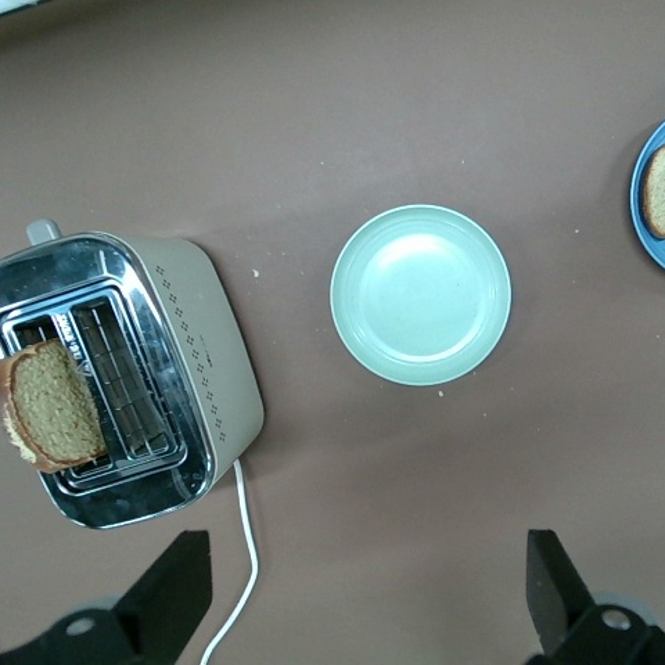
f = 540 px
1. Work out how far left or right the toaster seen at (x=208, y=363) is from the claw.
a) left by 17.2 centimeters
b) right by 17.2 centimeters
a) left by 17.2 centimeters
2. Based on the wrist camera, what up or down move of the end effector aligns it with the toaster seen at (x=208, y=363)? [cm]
Up by 1.0 centimeters.
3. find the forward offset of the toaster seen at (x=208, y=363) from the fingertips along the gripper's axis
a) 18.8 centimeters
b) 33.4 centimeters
b) 33.4 centimeters
